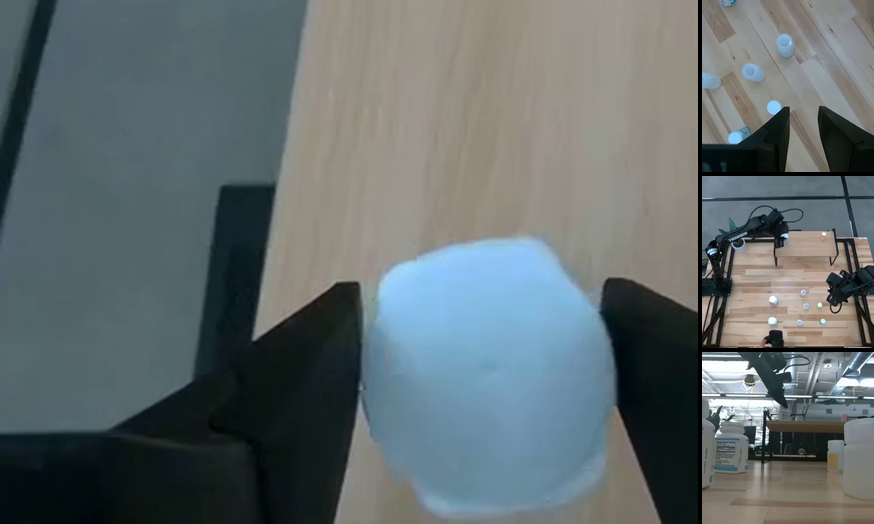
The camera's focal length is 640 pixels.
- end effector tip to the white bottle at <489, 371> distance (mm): 20
